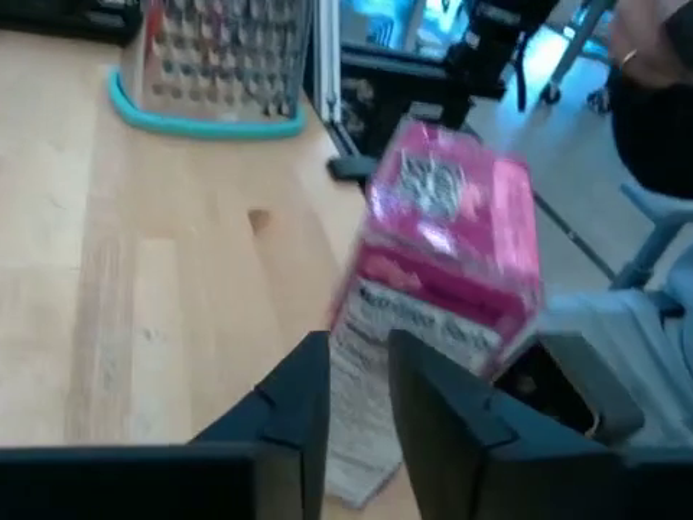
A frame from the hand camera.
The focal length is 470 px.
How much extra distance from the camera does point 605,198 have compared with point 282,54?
~87.1 in
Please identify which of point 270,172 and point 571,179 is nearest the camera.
point 270,172
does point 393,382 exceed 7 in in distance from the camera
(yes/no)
no
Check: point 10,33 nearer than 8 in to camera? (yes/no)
no
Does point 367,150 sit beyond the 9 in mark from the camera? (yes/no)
yes
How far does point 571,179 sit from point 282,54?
~103.0 in
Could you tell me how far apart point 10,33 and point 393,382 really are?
~18.4 in
